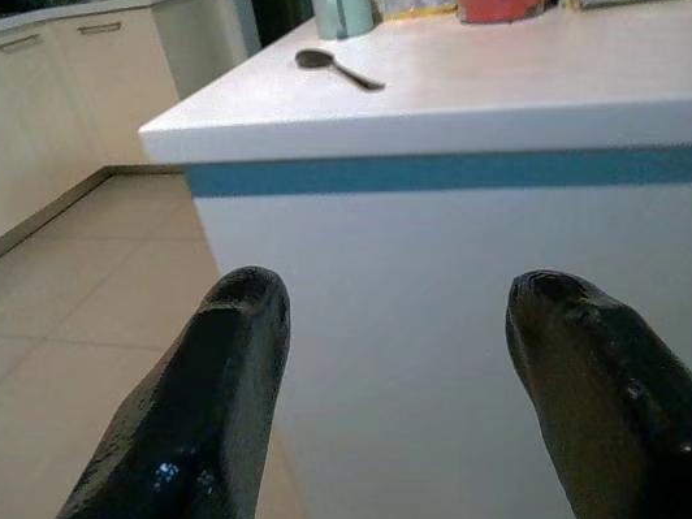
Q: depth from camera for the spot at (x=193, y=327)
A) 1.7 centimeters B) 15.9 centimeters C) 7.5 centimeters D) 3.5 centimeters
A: C)
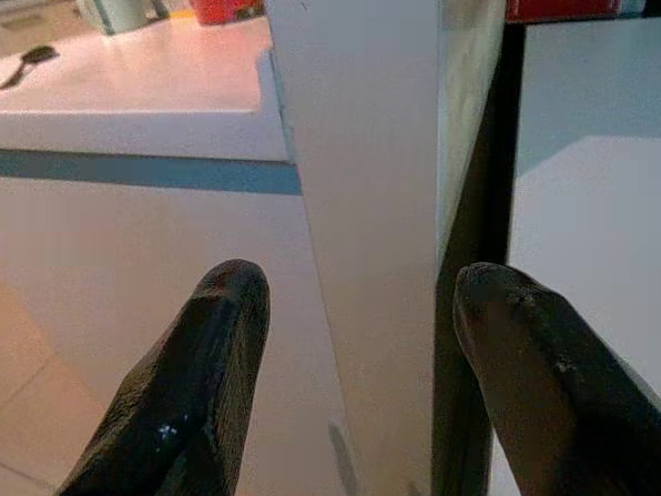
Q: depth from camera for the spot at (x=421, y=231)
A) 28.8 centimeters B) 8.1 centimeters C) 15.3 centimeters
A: A)
